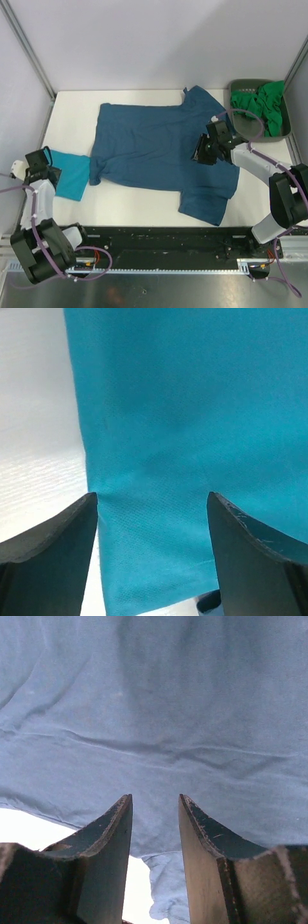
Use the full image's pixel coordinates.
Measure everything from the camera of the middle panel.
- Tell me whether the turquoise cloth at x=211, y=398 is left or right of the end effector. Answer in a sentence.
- Horizontally, the turquoise cloth at x=211, y=398 is offset from the gripper to the right.
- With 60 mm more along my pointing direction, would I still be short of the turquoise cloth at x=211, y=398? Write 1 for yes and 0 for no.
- 1
